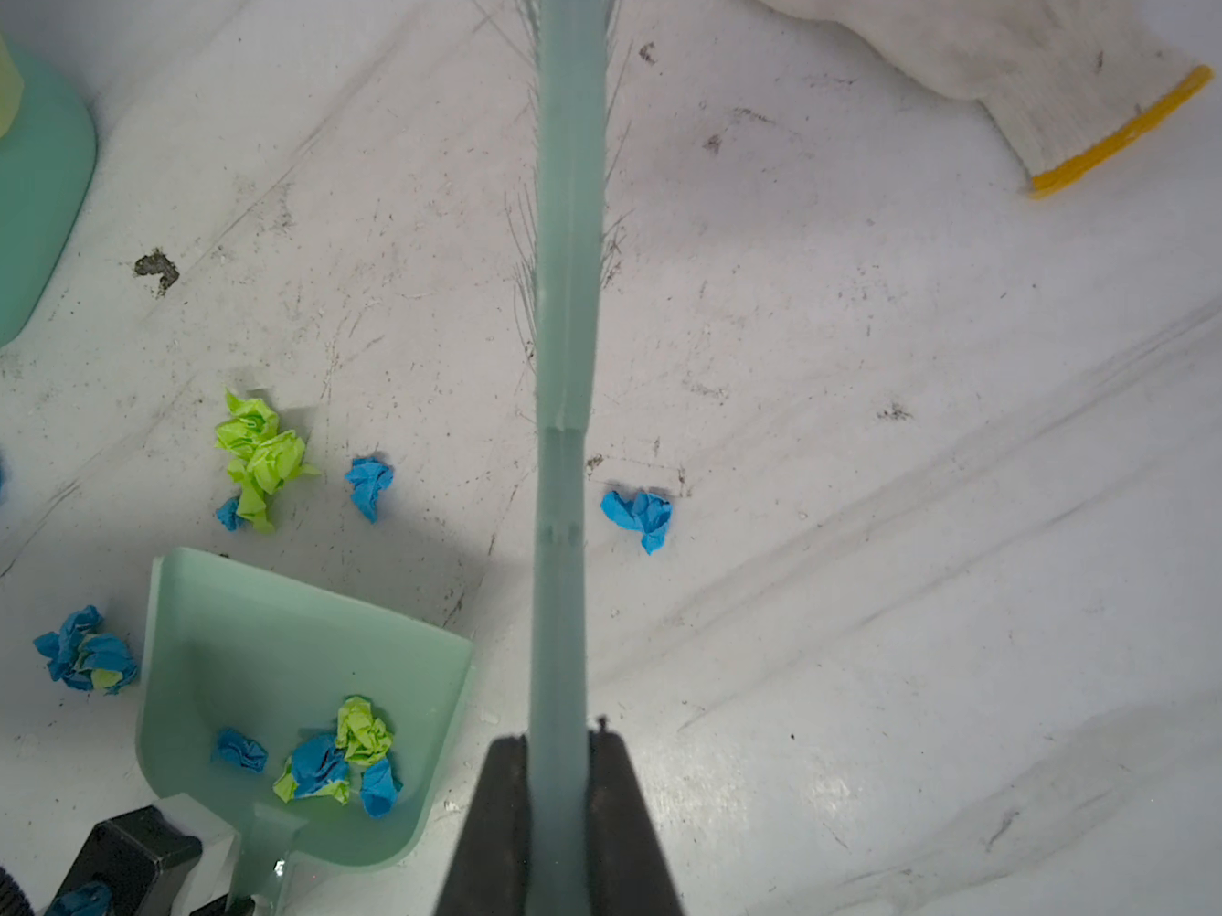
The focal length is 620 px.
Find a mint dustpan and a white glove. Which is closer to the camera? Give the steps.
Mint dustpan: at (292, 635), depth ≈ 31.6 cm
White glove: at (966, 0), depth ≈ 27.0 cm
Depths: 27.0 < 31.6
Closer to the camera: white glove
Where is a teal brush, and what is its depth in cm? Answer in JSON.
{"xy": [567, 361], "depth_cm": 9.5}
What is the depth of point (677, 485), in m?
0.296
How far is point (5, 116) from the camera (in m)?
0.310
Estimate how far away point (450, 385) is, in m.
0.324
